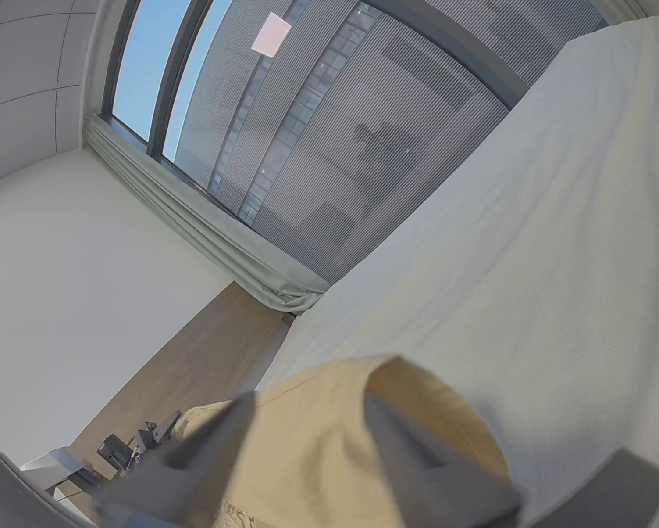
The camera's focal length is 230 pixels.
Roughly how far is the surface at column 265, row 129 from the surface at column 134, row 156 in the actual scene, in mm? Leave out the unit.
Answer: 1005
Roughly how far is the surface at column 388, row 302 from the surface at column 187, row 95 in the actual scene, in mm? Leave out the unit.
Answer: 1586
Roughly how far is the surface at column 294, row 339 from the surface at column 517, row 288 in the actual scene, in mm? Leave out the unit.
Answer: 966
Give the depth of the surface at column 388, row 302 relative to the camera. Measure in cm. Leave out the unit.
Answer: 51.1
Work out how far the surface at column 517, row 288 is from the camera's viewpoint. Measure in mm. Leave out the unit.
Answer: 225
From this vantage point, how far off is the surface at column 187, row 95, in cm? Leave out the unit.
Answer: 105.4
